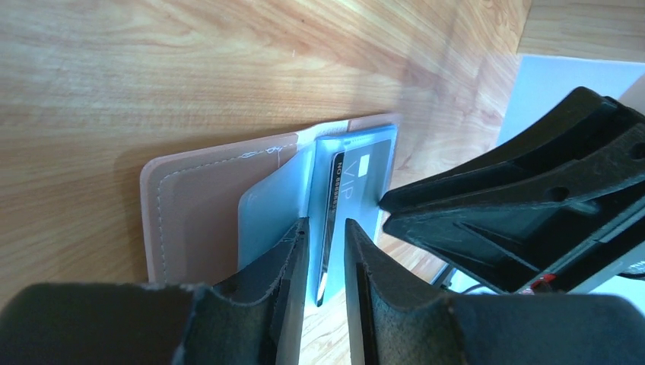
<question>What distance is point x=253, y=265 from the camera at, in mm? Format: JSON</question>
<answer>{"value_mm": 91}</answer>
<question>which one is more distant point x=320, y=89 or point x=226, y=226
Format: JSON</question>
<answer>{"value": "point x=320, y=89"}</answer>
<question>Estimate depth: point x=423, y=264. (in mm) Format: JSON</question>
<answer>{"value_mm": 423}</answer>
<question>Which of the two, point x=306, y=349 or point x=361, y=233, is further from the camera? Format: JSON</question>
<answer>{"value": "point x=306, y=349"}</answer>
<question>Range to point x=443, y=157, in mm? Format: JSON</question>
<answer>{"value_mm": 344}</answer>
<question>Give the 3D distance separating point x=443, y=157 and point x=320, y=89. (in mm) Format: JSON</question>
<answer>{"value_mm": 239}</answer>
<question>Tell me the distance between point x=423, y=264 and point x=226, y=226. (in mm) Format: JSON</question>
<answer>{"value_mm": 357}</answer>
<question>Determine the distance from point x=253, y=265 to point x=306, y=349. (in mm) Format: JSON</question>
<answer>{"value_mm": 139}</answer>
